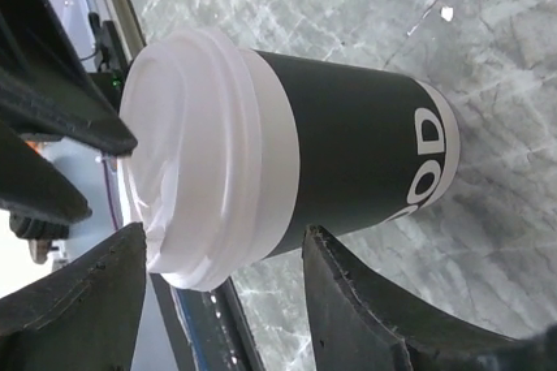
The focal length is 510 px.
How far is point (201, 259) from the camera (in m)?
0.155
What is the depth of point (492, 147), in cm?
20.1
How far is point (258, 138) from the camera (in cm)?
14.7
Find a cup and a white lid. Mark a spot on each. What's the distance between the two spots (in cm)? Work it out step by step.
Cup: pixel (263, 145), depth ≈ 14.7 cm
White lid: pixel (208, 181), depth ≈ 14.7 cm
Difference in the image plane ≈ 1.9 cm
Depth difference = 14.7 − 14.7 = 0.0 cm
Straight-line distance = √(difference in the image plane² + depth difference²) = √(1.9² + 0.0²) = 1.9 cm
